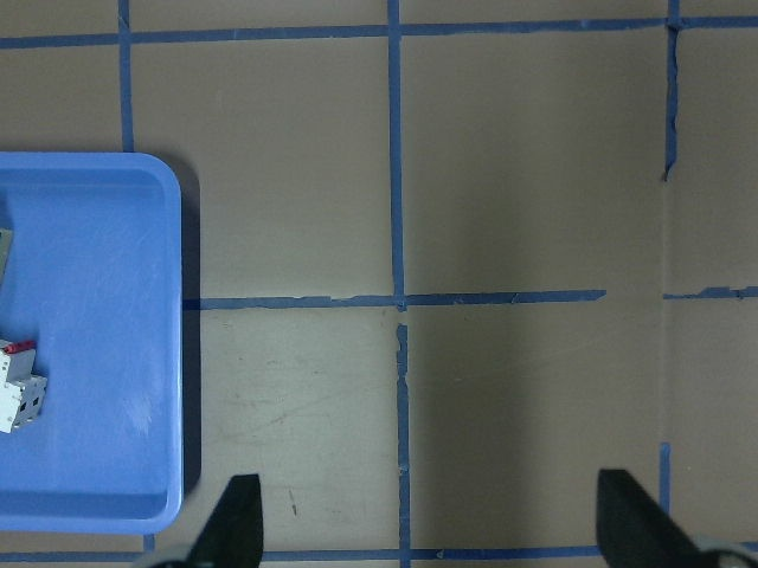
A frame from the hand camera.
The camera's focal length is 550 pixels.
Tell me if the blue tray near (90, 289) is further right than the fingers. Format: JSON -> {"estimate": false}
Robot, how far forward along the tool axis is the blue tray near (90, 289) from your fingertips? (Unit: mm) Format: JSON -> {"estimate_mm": 340}
